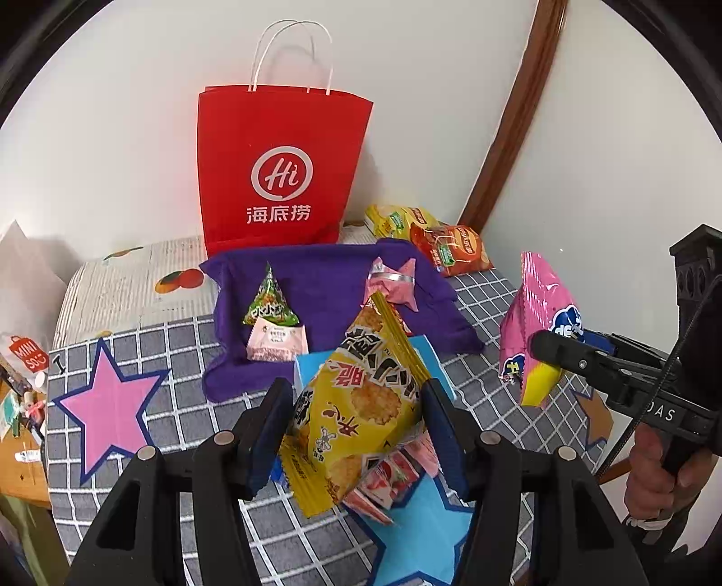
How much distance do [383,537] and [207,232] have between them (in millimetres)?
438

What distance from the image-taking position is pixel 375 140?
0.469m

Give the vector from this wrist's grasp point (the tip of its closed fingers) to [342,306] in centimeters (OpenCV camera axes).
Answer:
(-2.0, -4.4, 27.2)

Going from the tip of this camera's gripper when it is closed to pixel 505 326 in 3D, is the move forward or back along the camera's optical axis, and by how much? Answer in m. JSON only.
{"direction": "forward", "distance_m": 0.045}

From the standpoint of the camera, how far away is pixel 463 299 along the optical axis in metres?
0.484

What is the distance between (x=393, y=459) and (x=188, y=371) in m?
0.251

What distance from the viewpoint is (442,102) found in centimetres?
44.4

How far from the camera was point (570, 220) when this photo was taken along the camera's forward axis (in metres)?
0.497

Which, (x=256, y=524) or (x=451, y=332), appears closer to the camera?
(x=256, y=524)

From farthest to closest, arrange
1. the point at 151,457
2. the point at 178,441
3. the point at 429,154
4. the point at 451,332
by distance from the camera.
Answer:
1. the point at 429,154
2. the point at 451,332
3. the point at 178,441
4. the point at 151,457

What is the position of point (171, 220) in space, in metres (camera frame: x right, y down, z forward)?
(-0.329, -0.167, 0.396)

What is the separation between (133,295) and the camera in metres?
0.320

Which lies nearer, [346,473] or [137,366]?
[346,473]

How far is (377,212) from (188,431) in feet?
1.645

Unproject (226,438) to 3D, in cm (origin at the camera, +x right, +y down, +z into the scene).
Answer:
(-3.8, 3.7, 7.0)

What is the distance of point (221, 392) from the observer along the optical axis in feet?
0.869

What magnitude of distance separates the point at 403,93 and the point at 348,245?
0.330 meters

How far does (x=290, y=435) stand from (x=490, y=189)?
2.608 ft

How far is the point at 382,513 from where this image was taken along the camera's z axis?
0.203 m

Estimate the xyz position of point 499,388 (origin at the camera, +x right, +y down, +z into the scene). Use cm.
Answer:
(21.5, 11.3, 36.6)

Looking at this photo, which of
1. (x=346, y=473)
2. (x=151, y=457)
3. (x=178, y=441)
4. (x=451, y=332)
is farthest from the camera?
(x=451, y=332)

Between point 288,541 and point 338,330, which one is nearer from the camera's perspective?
point 288,541

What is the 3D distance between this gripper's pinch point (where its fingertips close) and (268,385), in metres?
0.193

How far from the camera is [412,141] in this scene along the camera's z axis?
502mm

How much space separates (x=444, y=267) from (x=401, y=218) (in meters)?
0.133

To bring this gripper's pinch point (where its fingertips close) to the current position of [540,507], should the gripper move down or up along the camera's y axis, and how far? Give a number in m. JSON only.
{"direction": "down", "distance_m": 0.020}

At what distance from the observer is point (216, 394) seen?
0.263 m
